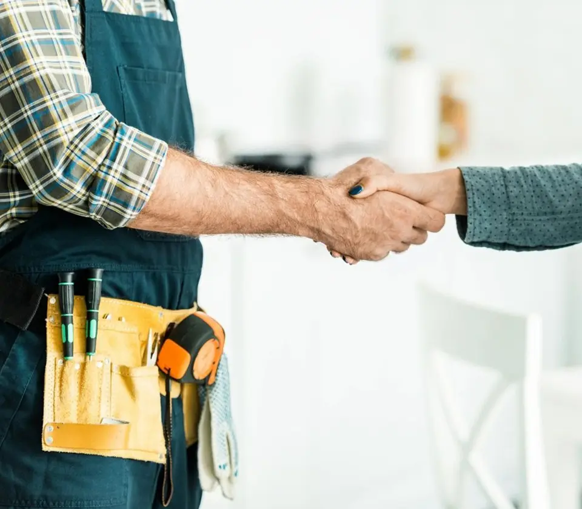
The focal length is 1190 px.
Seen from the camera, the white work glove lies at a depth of 1.69 m.
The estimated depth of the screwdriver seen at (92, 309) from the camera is 1.49 m.
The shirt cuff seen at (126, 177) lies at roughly 1.41 m from the camera.
